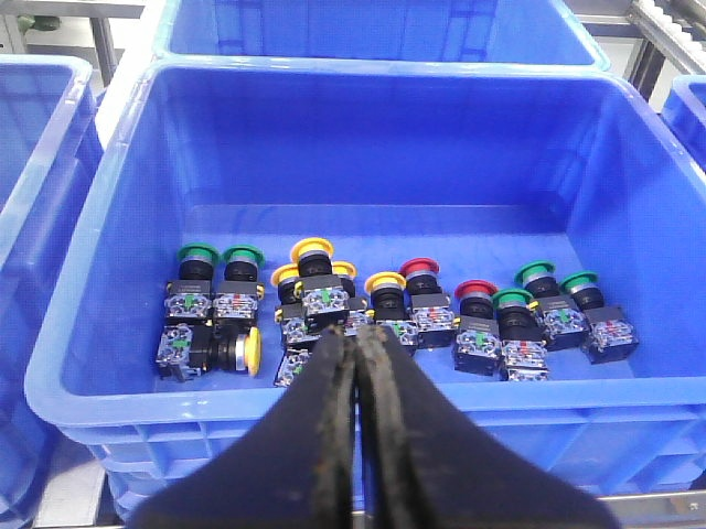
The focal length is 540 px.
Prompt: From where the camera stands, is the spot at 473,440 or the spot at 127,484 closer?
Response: spot at 473,440

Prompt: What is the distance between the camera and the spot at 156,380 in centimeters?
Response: 41.8

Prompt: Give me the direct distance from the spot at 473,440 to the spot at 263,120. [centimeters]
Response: 45.7

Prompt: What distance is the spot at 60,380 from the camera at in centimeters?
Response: 25.7

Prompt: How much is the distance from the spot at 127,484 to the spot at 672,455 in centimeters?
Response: 34.3

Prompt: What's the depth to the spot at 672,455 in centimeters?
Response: 35.2

